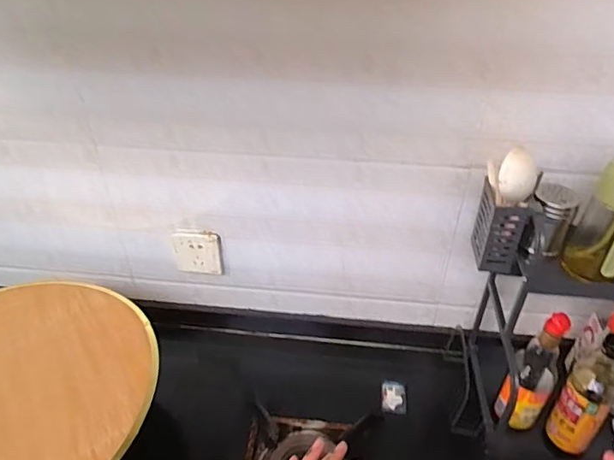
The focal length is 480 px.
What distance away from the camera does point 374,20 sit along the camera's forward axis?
61.1 centimetres

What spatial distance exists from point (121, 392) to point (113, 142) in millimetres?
387

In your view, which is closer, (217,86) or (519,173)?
(519,173)

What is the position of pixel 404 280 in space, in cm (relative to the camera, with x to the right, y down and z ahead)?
(18.1, 9.3, 88.9)

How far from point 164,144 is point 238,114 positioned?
0.137m

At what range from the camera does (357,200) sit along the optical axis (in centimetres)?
78.3

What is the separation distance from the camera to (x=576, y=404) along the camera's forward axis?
71.3cm

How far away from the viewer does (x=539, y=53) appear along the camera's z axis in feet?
2.005

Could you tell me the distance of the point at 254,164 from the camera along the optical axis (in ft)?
2.507

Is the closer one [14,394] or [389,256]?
[14,394]

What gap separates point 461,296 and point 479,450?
253 mm

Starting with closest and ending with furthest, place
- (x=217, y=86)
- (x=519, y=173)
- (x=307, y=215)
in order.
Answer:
(x=519, y=173) → (x=217, y=86) → (x=307, y=215)

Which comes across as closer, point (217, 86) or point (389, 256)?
point (217, 86)

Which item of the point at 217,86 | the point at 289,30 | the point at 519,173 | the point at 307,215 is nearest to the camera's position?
the point at 519,173

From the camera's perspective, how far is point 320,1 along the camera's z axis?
23.61 inches

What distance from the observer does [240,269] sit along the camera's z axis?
0.923m

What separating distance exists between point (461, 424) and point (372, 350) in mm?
228

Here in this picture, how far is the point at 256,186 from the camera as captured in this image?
792mm

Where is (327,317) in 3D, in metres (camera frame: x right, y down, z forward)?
(0.041, 0.174, 0.965)

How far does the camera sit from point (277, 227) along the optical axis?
2.752 ft

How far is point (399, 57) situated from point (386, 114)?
0.083 m

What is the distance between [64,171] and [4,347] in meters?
0.296

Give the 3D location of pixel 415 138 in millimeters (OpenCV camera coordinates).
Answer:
(163, -138, 709)
